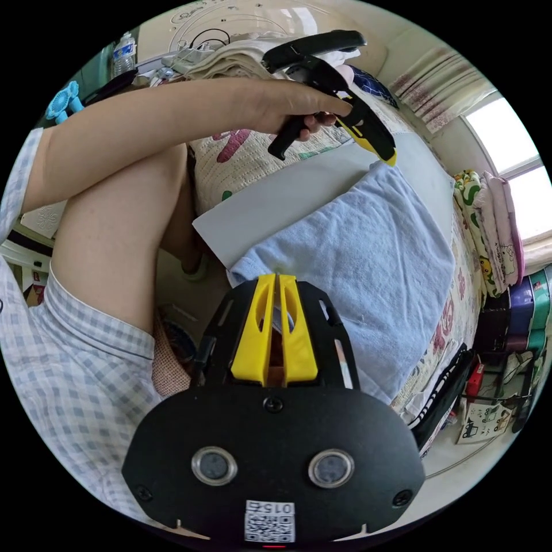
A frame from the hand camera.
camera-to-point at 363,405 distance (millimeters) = 41
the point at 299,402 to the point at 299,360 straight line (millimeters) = 20
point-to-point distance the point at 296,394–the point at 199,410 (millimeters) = 34
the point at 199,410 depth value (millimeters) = 41
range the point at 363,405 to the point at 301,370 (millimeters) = 28
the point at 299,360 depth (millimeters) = 64
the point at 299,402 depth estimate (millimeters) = 45
